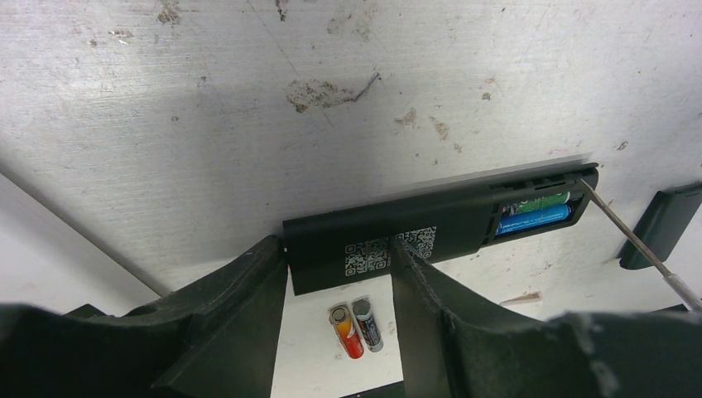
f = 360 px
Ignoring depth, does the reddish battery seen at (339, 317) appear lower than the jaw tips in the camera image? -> Yes
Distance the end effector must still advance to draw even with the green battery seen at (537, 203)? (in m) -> Around 0.026 m
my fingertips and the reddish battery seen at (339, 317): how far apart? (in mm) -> Around 57 mm
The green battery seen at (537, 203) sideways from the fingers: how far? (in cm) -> 9.4 cm right
